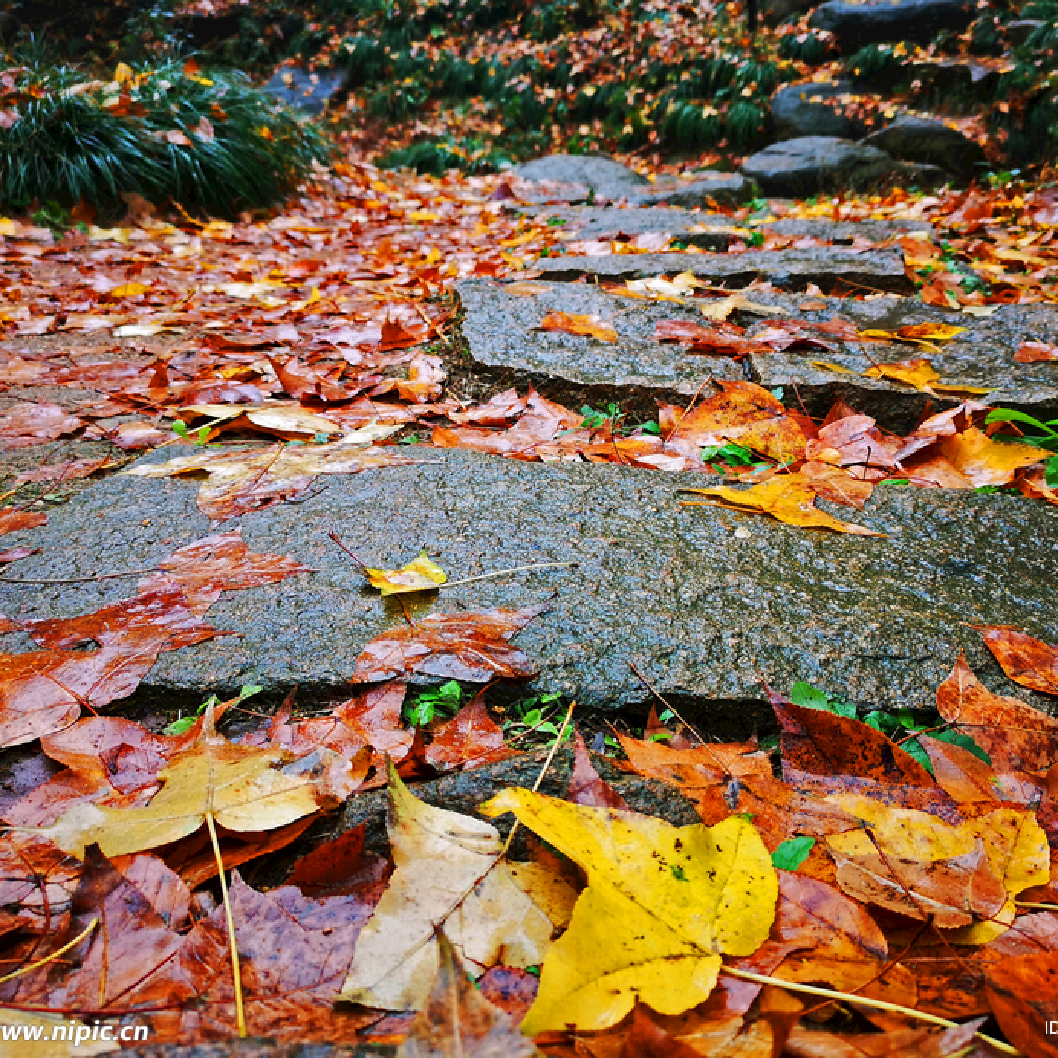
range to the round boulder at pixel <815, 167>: 88.3 inches
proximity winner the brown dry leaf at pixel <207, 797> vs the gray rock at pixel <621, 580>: The brown dry leaf
